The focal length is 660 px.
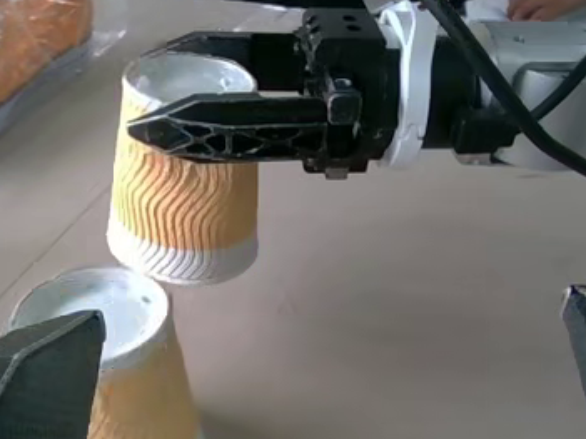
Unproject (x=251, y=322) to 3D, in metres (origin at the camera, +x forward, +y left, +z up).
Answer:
(0.336, 0.021, -0.053)

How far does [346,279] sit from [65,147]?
0.235m

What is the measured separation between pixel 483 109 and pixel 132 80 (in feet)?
0.445

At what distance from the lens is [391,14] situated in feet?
0.855

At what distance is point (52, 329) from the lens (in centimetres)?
8.6

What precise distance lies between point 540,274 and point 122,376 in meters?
0.264

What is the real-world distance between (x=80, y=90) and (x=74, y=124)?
0.193 feet

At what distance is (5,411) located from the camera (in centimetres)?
6.7

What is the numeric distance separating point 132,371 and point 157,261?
72 mm

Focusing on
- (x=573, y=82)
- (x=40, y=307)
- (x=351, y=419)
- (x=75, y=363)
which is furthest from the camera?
(x=351, y=419)

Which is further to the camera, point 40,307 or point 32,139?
point 32,139

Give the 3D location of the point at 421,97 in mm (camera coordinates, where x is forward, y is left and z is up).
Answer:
(251, -47, 44)

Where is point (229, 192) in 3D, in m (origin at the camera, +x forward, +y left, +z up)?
(0.261, 0.025, 0.010)

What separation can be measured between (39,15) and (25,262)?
24.8cm

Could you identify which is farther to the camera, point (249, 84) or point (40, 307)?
point (249, 84)

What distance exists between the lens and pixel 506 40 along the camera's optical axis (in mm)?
270

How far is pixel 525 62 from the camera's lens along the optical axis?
0.263 m

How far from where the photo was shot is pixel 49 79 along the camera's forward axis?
539 millimetres

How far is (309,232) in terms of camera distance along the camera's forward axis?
403 mm

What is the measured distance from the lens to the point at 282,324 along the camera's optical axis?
0.336 m

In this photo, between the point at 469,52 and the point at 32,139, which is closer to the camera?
the point at 469,52

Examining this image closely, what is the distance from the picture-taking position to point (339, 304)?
351 millimetres

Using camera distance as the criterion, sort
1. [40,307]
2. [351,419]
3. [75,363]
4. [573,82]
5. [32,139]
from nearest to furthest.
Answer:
[75,363] → [40,307] → [573,82] → [351,419] → [32,139]
